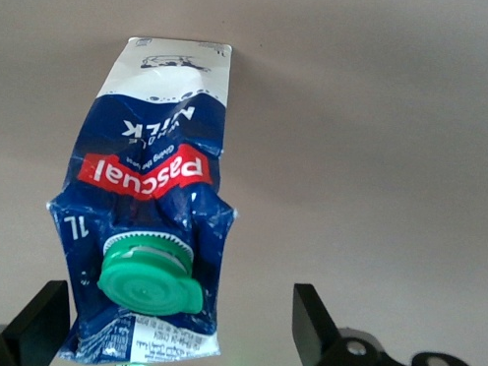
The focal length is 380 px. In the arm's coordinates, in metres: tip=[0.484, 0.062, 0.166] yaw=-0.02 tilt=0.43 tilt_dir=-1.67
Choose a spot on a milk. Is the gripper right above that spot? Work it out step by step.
Milk: at (151, 173)
Going straight down, the gripper lands at: (185, 292)
Gap right in the picture ≈ -0.011 m
Gap up in the picture ≈ 0.055 m
Picture right, in the arm's axes = (cos(yaw), sin(yaw)) = (cos(-0.02), sin(-0.02)) = (1.000, -0.020)
Picture up, in the arm's axes = (-sin(yaw), cos(yaw)) = (0.020, 1.000)
Move = gap right × picture right + gap up × picture up = -0.011 × (1.000, -0.020) + 0.055 × (0.020, 1.000) = (-0.010, 0.055) m
New position = tip + move = (0.484, 0.062) + (-0.010, 0.055) = (0.474, 0.117) m
Distance to move = √((-0.010)² + 0.055²) = 0.056 m
Lined up (within 0.02 m)? 0.056 ≥ 0.02, so no
